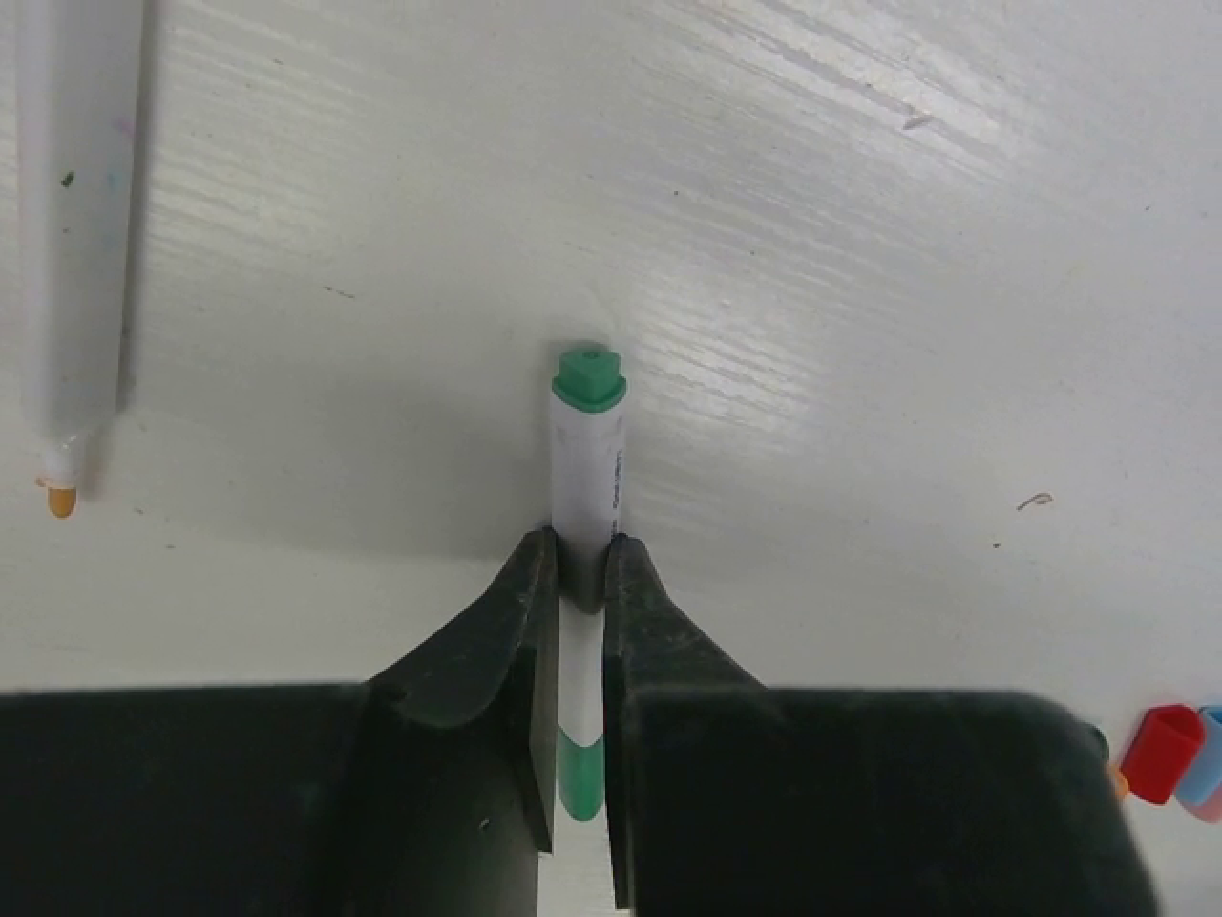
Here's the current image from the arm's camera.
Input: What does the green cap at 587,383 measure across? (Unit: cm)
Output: 1cm
